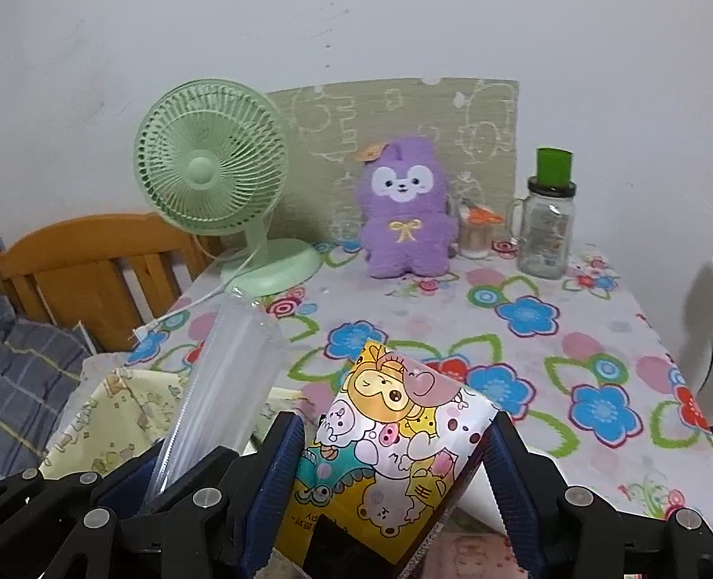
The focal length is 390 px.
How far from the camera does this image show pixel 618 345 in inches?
15.29

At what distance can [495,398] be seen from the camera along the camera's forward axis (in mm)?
355

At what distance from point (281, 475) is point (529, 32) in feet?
2.175

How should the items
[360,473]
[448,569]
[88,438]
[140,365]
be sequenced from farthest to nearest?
1. [140,365]
2. [88,438]
3. [448,569]
4. [360,473]

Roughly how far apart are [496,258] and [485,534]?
0.458 m

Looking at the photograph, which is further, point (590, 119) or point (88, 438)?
point (590, 119)

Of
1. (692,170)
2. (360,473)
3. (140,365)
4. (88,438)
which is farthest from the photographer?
(692,170)

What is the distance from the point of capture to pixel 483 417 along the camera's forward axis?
104mm

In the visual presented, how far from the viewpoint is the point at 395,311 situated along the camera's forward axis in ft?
1.651

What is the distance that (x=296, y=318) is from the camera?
1.708 feet

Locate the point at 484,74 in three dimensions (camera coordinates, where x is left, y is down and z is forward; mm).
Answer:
(-194, -347, 533)

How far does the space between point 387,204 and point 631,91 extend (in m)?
0.473

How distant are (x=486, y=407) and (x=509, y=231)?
2.014 feet

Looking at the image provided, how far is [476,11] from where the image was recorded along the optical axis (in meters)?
0.478

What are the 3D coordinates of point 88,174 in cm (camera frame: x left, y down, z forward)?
(61.5, -27.2, 71.3)

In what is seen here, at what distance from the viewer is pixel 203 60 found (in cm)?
57.5

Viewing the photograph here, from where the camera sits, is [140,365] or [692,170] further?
[692,170]

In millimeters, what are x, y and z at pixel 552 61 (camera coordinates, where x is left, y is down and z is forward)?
(-301, -376, 494)

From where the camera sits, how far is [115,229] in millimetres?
736

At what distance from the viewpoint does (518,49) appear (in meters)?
0.498

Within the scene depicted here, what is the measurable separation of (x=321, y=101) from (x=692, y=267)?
31.63 inches

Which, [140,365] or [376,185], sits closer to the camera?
[140,365]

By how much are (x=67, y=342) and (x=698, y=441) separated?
126.1 centimetres
